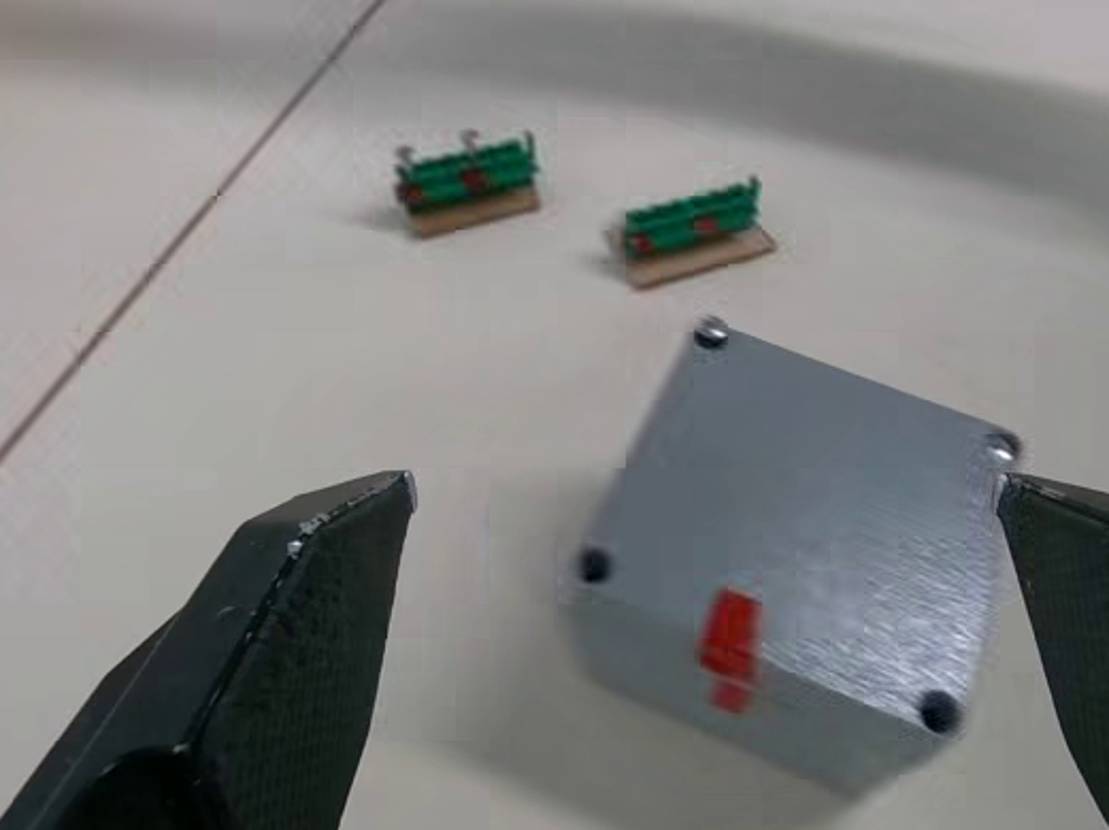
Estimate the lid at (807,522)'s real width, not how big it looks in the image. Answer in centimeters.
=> About 6.7 cm
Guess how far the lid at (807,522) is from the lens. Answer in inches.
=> About 5.7 in
